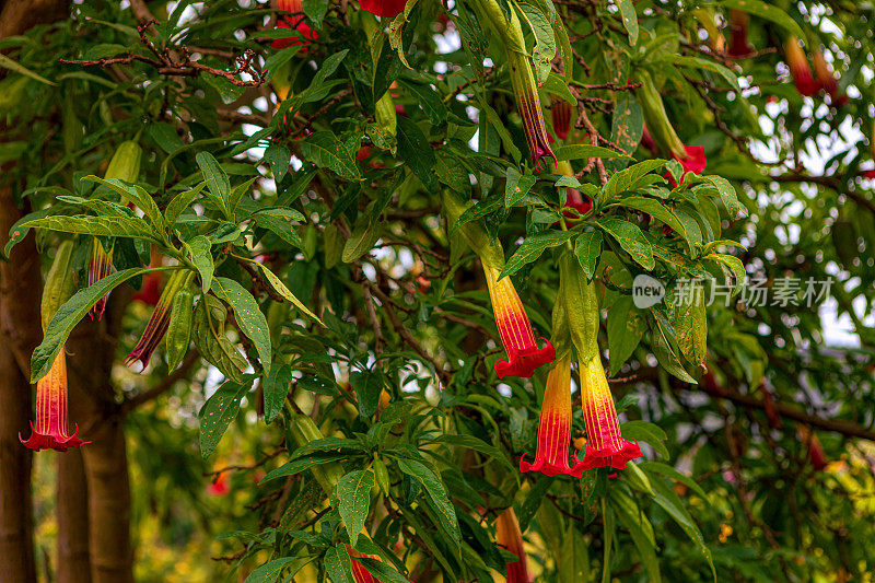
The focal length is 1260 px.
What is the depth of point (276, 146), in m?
1.085
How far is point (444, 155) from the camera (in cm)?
108.7
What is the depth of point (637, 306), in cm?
109.4
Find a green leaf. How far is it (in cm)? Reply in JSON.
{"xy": [73, 318], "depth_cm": 89.1}
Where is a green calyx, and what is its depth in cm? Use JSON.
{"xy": [58, 283], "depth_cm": 110.7}
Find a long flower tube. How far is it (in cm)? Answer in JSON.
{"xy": [592, 373], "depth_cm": 103.2}
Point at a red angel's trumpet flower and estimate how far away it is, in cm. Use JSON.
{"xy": [555, 426], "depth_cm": 105.2}
